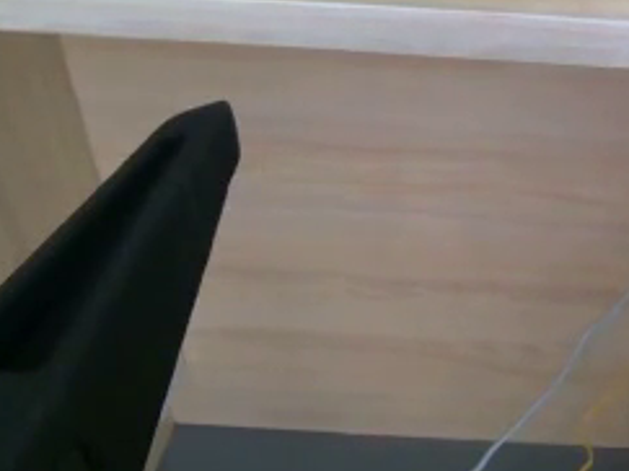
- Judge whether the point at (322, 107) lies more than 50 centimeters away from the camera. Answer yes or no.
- Yes.
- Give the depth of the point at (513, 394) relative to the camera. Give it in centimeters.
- About 110 centimeters.
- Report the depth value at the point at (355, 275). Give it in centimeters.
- About 102 centimeters.
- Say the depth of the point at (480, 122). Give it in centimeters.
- About 85 centimeters.
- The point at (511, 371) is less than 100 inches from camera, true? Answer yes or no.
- Yes.
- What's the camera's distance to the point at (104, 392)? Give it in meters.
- About 0.09 meters.
